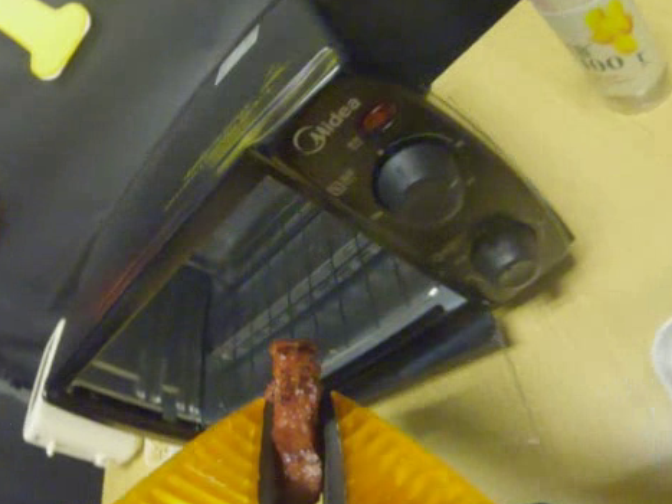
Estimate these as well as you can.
Measure the straight-line distance from the food at pixel x=295, y=421 to the surface at x=163, y=426.
(A) 0.26 metres (B) 0.16 metres (C) 0.06 metres (D) 0.09 metres
A
Find the depth of the surface at x=163, y=426.
(A) 0.32 metres (B) 0.16 metres
A
How far would I have to move to get from the surface at x=544, y=127 to the surface at x=592, y=176 in a straight line?
(A) 0.04 metres (B) 0.02 metres (C) 0.08 metres
C
The food at pixel x=295, y=421 is how far from the camera?
(A) 0.20 metres (B) 0.12 metres (C) 0.35 metres
B
depth from camera for the surface at x=589, y=297
(A) 0.15 metres (B) 0.44 metres (C) 0.26 metres
C
how far away is the surface at x=544, y=127 from the camera in this shot
(A) 0.55 metres (B) 0.35 metres (C) 0.88 metres
B
I need to know: is the surface at x=590, y=248 nearer the camera than the surface at x=147, y=128 is?
(A) No (B) Yes
B
how far the surface at x=147, y=128 from the surface at x=590, y=248
(A) 0.29 metres (B) 0.51 metres (C) 0.17 metres (D) 0.90 metres
B
